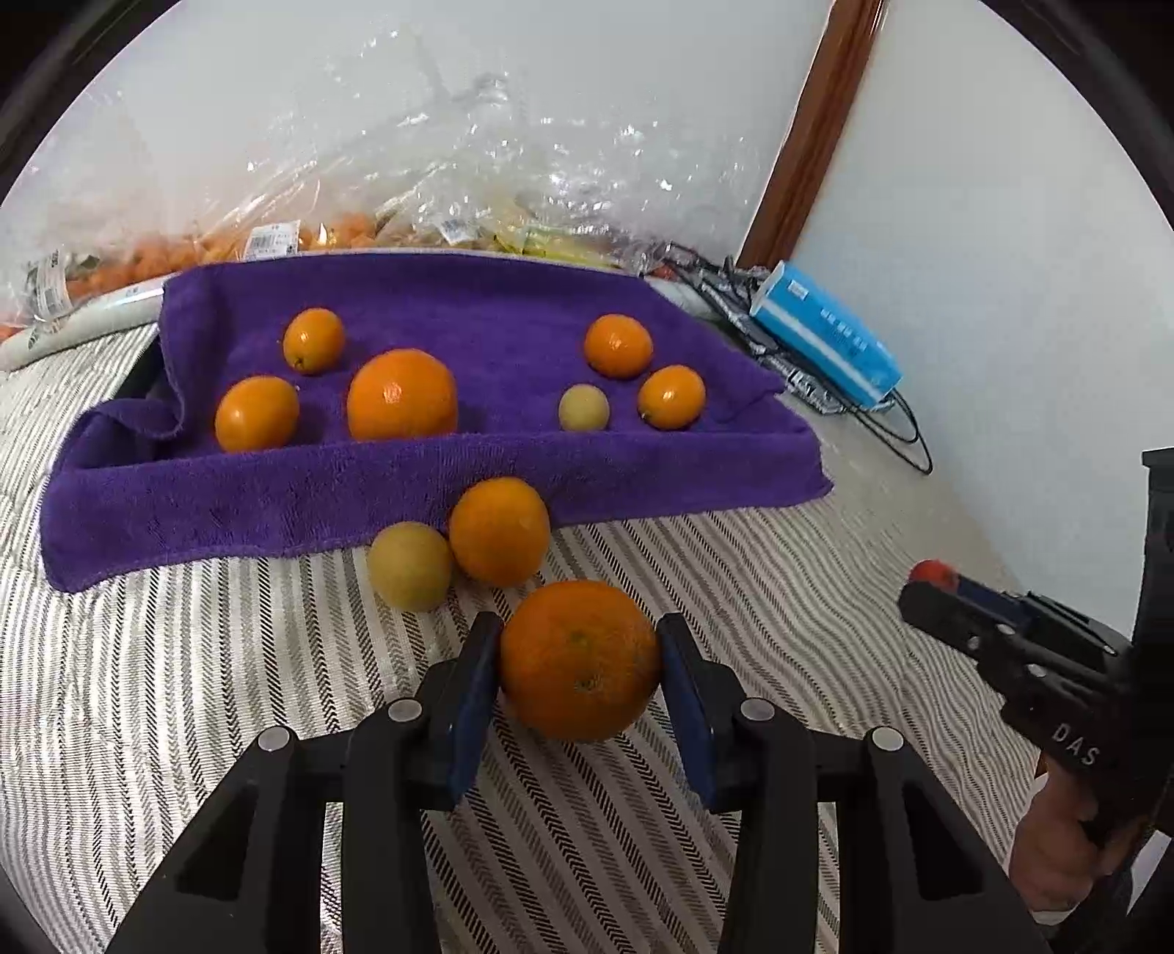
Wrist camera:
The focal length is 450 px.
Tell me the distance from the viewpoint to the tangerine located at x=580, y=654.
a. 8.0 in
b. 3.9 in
b

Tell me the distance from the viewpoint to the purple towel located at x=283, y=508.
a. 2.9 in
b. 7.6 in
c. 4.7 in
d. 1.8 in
c

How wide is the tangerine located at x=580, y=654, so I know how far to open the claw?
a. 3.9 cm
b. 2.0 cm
a

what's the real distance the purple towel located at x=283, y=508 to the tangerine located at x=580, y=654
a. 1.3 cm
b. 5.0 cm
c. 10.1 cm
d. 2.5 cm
c

